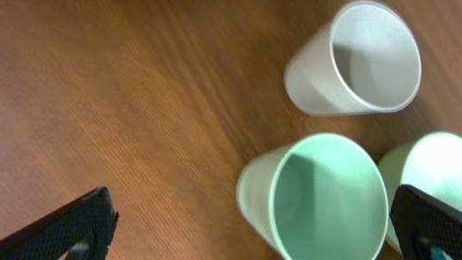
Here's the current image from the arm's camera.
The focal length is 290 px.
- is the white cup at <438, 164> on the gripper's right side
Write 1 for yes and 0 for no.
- 1
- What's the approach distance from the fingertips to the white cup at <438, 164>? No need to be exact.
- 6 in.
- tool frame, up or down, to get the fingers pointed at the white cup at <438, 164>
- Down.
